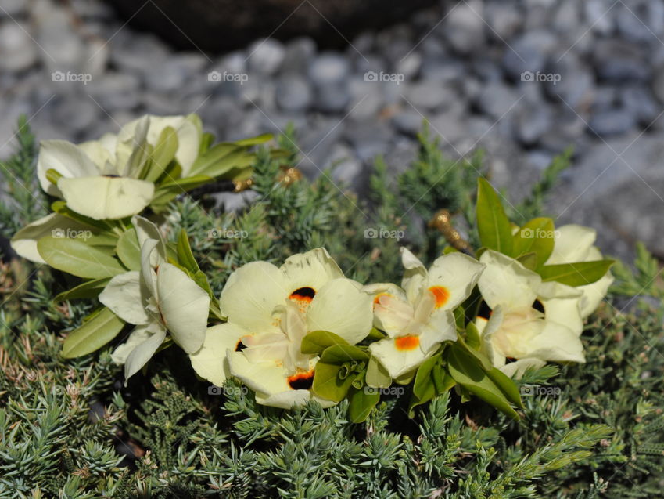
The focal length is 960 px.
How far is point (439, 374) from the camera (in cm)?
33.2
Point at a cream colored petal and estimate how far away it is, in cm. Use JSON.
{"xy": [105, 196], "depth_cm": 35.9}
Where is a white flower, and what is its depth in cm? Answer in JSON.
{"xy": [281, 325], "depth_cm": 33.0}
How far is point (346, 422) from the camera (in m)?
0.329
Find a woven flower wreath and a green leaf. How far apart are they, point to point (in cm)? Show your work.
Woven flower wreath: pixel (307, 288), depth ≈ 33.5 cm
Green leaf: pixel (78, 258), depth ≈ 35.5 cm
Gap in the image plane ≈ 8.6 cm
Depth gap = 35.5 − 33.5 = 2.0 cm
Straight-line distance = √(gap in the image plane² + depth gap²) = √(8.6² + 2.0²) = 8.8 cm
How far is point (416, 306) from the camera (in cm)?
33.3
